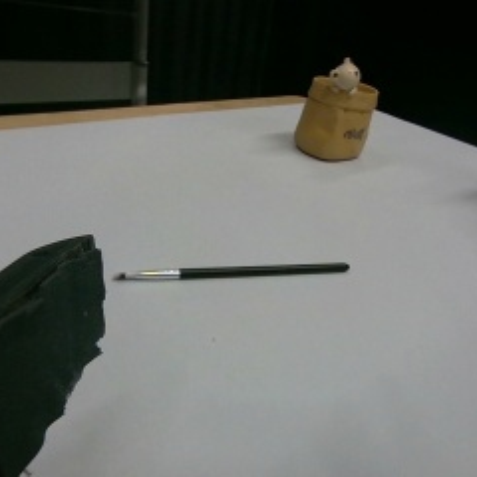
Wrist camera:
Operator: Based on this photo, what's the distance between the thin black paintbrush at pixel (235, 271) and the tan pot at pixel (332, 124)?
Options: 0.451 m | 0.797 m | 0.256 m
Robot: 0.256 m
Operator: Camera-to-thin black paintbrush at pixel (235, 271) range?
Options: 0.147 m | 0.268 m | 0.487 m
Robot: 0.268 m
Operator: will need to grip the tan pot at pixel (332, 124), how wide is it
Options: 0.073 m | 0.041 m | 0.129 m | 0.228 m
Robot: 0.073 m
